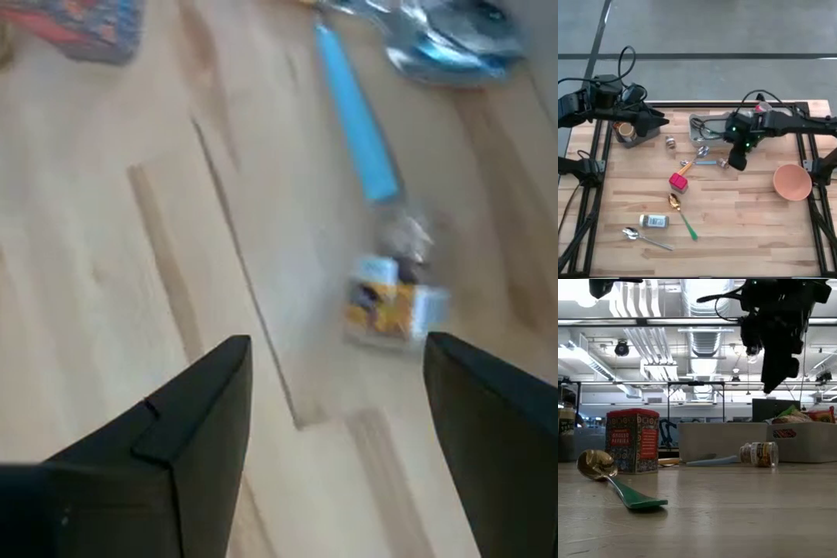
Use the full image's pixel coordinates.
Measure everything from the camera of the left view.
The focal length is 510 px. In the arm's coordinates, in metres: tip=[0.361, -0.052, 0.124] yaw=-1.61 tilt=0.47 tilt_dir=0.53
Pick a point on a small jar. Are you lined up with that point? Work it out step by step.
Small jar: at (394, 304)
Where the gripper would land: (391, 331)
Gap right in the picture ≈ 0.002 m
Gap up in the picture ≈ 0.010 m
Picture right, in the arm's axes = (cos(yaw), sin(yaw)) = (cos(-1.61), sin(-1.61)) = (-0.039, -0.999)
Picture up, in the arm's axes = (-sin(yaw), cos(yaw)) = (0.999, -0.039)
Move = gap right · picture right + gap up · picture up = 0.002 · (-0.039, -0.999) + 0.010 · (0.999, -0.039) = (0.010, -0.002) m
New position = tip + move = (0.361, -0.052) + (0.010, -0.002) = (0.371, -0.054) m
Distance to move = √(0.010² + (-0.002)²) = 0.010 m
Lined up (within 0.02 m)? 0.010 < 0.02, so yes
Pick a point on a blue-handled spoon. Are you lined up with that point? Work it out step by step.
Blue-handled spoon: at (353, 115)
Where the gripper would land: (391, 331)
Gap right in the picture ≈ -0.019 m
Gap up in the picture ≈ 0.094 m
Picture right, in the arm's axes = (cos(yaw), sin(yaw)) = (cos(-1.61), sin(-1.61)) = (-0.039, -0.999)
Picture up, in the arm's axes = (-sin(yaw), cos(yaw)) = (0.999, -0.039)
Move = gap right · picture right + gap up · picture up = -0.019 · (-0.039, -0.999) + 0.094 · (0.999, -0.039) = (0.095, 0.015) m
New position = tip + move = (0.361, -0.052) + (0.095, 0.015) = (0.456, -0.037) m
Distance to move = √(0.095² + 0.015²) = 0.096 m
Lined up (within 0.02 m)? 0.096 ≥ 0.02, so no
